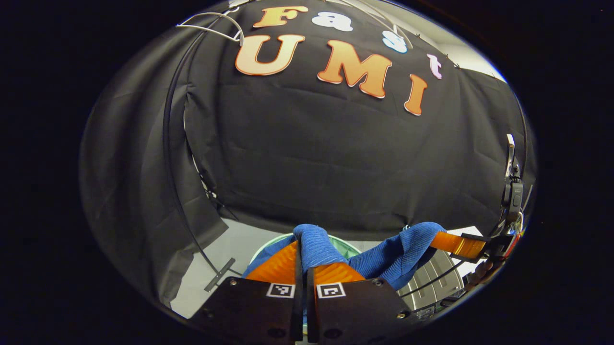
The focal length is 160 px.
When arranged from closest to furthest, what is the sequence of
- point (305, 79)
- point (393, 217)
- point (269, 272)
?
point (269, 272) → point (305, 79) → point (393, 217)

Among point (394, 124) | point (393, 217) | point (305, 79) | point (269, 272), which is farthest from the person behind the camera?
point (393, 217)

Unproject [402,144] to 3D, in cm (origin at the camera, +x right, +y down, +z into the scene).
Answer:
(57.5, -20.0, 77.0)

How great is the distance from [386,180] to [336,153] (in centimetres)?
41.3

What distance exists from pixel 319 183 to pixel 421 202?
93.0 centimetres

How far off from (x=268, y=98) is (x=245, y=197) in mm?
718

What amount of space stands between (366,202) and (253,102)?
0.981 meters

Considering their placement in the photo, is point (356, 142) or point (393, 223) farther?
point (393, 223)

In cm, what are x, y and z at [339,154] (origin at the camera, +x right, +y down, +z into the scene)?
(18.0, -12.1, 79.8)

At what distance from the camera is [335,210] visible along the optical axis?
1011mm

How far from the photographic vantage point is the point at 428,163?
83.0cm

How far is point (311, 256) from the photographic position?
114 millimetres

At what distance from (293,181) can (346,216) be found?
496 millimetres

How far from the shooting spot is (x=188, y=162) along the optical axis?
706mm

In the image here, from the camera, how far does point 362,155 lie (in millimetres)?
800

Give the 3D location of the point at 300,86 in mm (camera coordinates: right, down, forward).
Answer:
(-24, -471, 608)

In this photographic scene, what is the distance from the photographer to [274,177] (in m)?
0.877

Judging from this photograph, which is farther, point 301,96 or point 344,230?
point 344,230

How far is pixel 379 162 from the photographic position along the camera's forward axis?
2.701ft

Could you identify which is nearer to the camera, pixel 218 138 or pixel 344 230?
pixel 218 138

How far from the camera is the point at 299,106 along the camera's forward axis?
26.22 inches

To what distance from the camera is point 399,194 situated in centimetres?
95.1

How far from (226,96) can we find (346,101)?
62.1 cm
